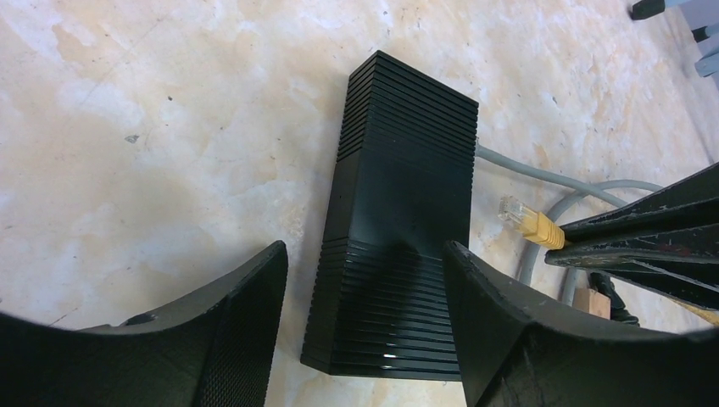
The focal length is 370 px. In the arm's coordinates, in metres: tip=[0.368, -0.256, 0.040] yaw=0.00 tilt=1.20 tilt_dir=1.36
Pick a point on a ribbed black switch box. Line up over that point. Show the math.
Ribbed black switch box: at (378, 335)
Spot straight below the gripper: (365, 251)
Gap right in the image ≈ 0.007 m
Gap up in the image ≈ -0.033 m
Image right, in the arm's axes = (cos(yaw), sin(yaw)) = (cos(0.00), sin(0.00)) = (1.000, 0.000)
Image up, in the arm's axes = (-sin(yaw), cos(yaw)) = (0.000, 1.000)
Move = gap right · image right + gap up · image up = 0.007 · (1.000, 0.000) + (-0.033) · (0.000, 1.000) = (0.007, -0.033) m
New position = tip + move = (0.368, -0.256) + (0.007, -0.033) = (0.375, -0.289) m
Length of the move = √(0.007² + (-0.033)²) = 0.034 m
Lined up before moving (within 0.02 m)? 0.034 ≥ 0.02, so no
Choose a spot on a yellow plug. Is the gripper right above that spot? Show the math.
Yellow plug: at (540, 231)
Spot straight below the gripper: (365, 251)
Gap right in the image ≈ 0.091 m
Gap up in the image ≈ 0.014 m
Image right, in the arm's axes = (cos(yaw), sin(yaw)) = (cos(0.00), sin(0.00)) = (1.000, 0.000)
Image up, in the arm's axes = (-sin(yaw), cos(yaw)) = (0.000, 1.000)
Move = gap right · image right + gap up · image up = 0.091 · (1.000, 0.000) + 0.014 · (0.000, 1.000) = (0.091, 0.014) m
New position = tip + move = (0.368, -0.256) + (0.091, 0.014) = (0.459, -0.242) m
Length of the move = √(0.091² + 0.014²) = 0.092 m
Lined up (within 0.02 m)? 0.092 ≥ 0.02, so no
